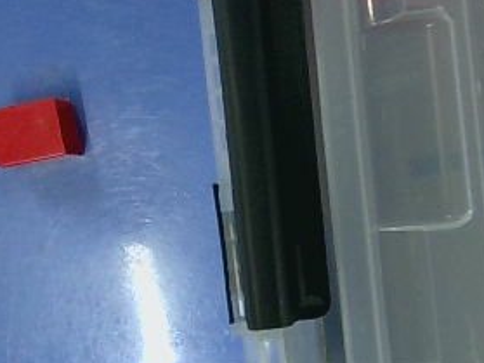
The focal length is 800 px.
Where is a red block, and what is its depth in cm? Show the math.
Position in the image: (30, 132)
Edges: (17, 105), (28, 162)
Size in the image = sqrt((28 - 17)**2 + (162 - 105)**2) = 58 px
True size ~ 3.1 cm
Depth = focal length * true size / size in the image = 800 * 3.1 / 58 = 42.8 cm
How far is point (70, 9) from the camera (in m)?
0.452
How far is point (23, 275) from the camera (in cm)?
47.4
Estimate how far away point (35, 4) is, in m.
0.452
